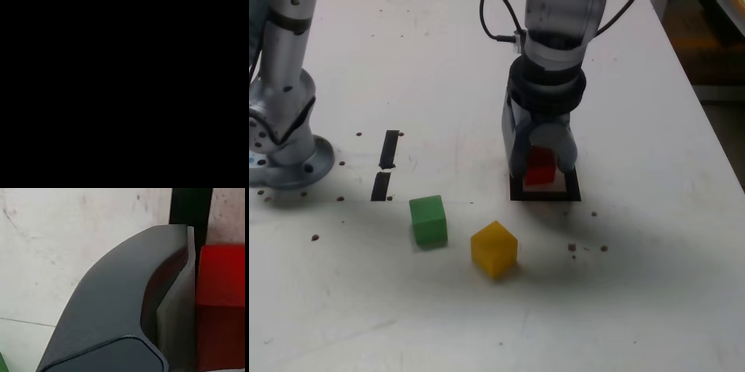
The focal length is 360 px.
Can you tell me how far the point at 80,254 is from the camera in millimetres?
183

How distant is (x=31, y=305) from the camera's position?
0.204m

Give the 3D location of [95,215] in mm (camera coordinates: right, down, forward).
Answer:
(-12, -30, 172)

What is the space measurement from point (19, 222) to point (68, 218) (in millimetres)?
25

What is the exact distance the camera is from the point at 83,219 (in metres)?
0.174

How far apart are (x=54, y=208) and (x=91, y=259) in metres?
0.030

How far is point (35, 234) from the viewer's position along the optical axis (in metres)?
0.184

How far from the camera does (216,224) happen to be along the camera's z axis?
0.160m

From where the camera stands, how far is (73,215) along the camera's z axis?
0.573 ft

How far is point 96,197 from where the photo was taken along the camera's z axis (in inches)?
6.61

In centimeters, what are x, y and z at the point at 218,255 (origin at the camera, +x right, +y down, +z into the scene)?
(3.8, -1.0, 14.1)

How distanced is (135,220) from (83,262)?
35 mm

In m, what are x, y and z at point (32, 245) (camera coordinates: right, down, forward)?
(-0.044, -0.017, 0.187)

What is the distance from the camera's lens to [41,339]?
214 millimetres

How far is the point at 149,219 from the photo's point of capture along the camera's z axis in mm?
167

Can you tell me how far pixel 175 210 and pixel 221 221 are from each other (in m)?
0.021
